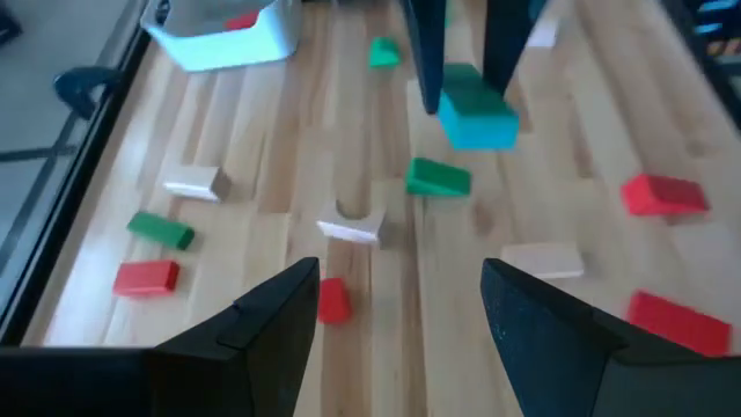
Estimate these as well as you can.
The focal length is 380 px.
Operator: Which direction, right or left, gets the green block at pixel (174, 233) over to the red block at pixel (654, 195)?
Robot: right
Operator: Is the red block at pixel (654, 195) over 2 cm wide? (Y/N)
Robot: Y
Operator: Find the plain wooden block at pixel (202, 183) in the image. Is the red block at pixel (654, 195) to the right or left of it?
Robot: right
